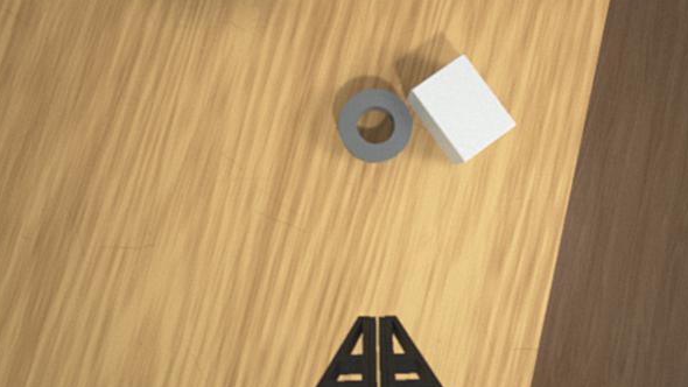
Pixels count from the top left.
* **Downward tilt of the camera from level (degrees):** 88 deg
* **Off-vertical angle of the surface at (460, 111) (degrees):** 90 deg
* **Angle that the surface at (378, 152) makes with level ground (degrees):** 0 deg
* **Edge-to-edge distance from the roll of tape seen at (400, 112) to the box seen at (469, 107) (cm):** 0.7 cm
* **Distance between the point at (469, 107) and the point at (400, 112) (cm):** 5.6 cm
